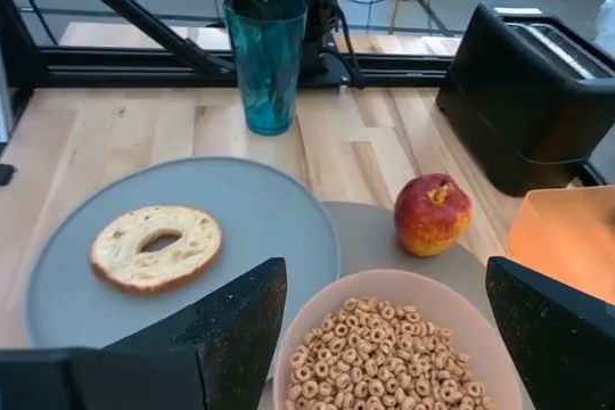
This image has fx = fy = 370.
Query: Could you estimate how far the bagel is from the camera? Measure in centimeters.
Result: 31.9 cm
Query: Could you estimate how far the apple is from the camera? Measure in centimeters.
Result: 34.7 cm
Query: how wide would u say the apple is
Measure in centimeters.
Result: 8.1 cm
